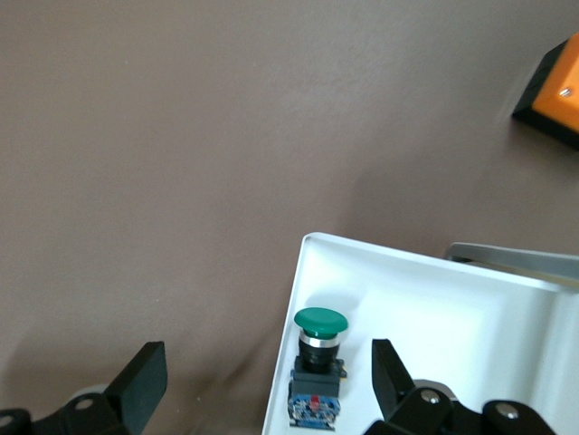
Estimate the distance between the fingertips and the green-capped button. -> Roughly 8.3 cm.
